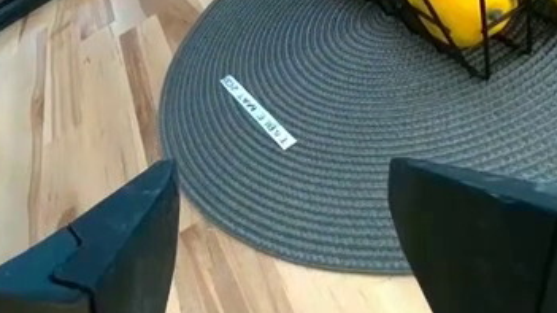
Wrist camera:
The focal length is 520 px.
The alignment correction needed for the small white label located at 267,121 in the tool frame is 5 millimetres right and 77 millimetres down.
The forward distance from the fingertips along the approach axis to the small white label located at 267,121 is 205 millimetres.
